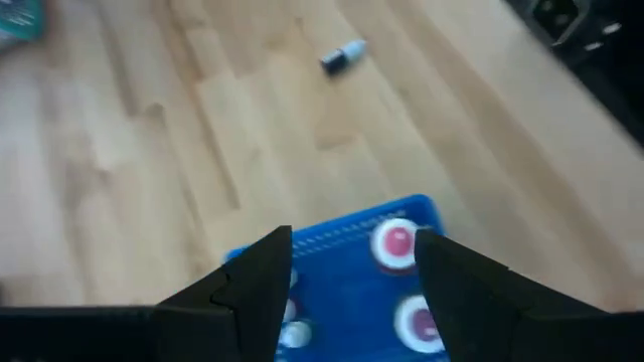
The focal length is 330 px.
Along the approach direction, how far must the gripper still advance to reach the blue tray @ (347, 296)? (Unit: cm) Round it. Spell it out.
twelve centimetres
